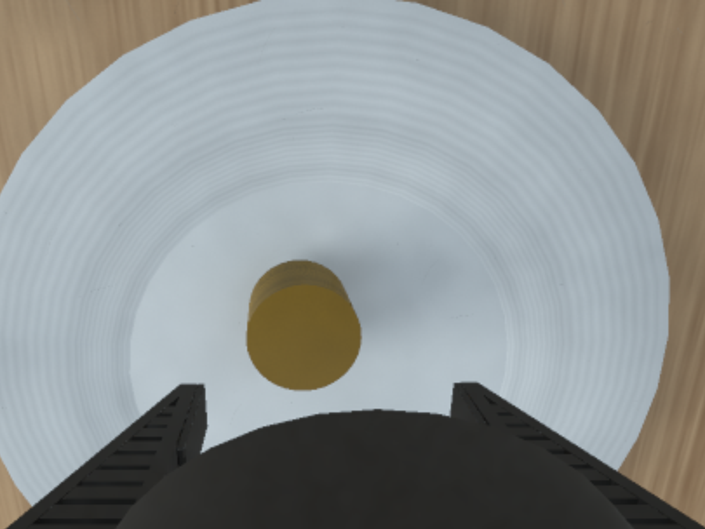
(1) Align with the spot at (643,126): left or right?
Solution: right
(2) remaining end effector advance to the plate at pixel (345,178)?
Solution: roughly 6.8 centimeters
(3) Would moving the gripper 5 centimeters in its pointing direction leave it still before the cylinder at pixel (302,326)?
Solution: no
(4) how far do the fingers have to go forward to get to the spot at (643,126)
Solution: roughly 7.6 centimeters
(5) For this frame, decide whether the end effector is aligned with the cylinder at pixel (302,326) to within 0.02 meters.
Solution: yes
